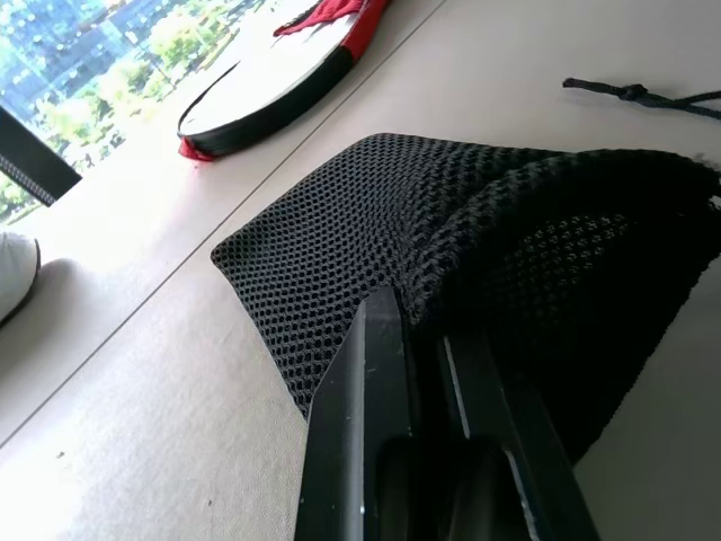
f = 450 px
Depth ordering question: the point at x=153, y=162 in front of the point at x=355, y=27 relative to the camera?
no

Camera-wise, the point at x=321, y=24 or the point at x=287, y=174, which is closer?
Closer: the point at x=287, y=174

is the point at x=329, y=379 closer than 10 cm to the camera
yes

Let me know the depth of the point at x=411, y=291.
7.8 cm.

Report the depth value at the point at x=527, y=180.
Estimated at 8.4 cm.

